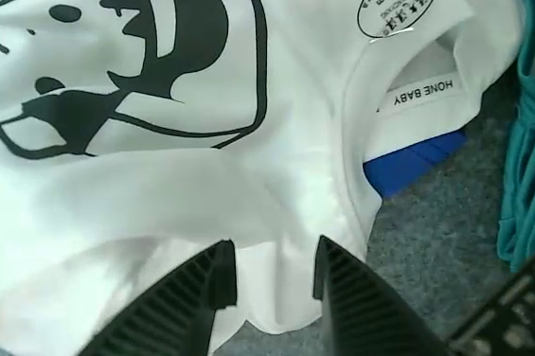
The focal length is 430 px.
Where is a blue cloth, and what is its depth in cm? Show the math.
Pixel: (414, 163)
Endpoints: (370, 182), (457, 149)
Apparent size = sqrt((457 - 370)**2 + (182 - 149)**2) = 93 px
Actual size ~ 4.3 cm
Distance from the camera = focal length * actual size / apparent size = 430 * 4.3 / 93 = 19.9 cm
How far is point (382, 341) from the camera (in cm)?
8.9
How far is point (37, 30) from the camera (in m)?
0.158
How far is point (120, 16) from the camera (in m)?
0.169
